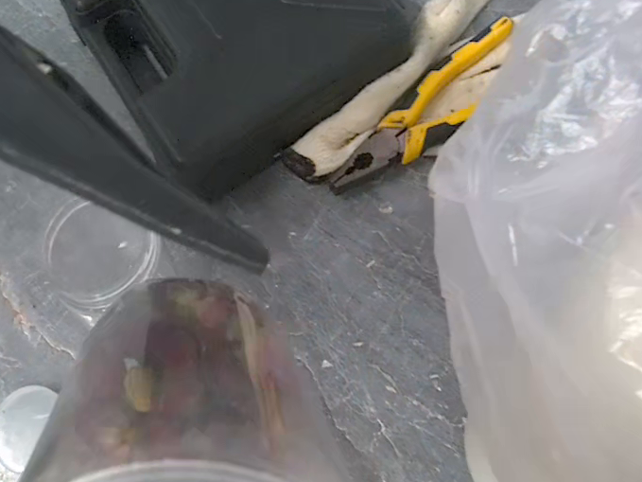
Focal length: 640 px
Query: What's the range from the camera to the spot at pixel column 554, row 258?
Result: It's about 17.5 centimeters away.
Query: Roughly how much farther back than the spot at pixel column 605, row 111 is the spot at pixel column 270, row 70?
Result: 25.6 centimeters.
Query: Of the spot at pixel column 430, row 330 and the spot at pixel column 617, row 340, which has the smaller depth?
Result: The spot at pixel column 617, row 340, by the look of it.
Query: Distance between the spot at pixel column 605, row 111 and the spot at pixel column 270, row 70 please
Result: The distance is about 28.8 centimeters.
Query: Which is closer: the spot at pixel column 639, row 312, the spot at pixel column 571, row 462?
Result: The spot at pixel column 639, row 312, I think.
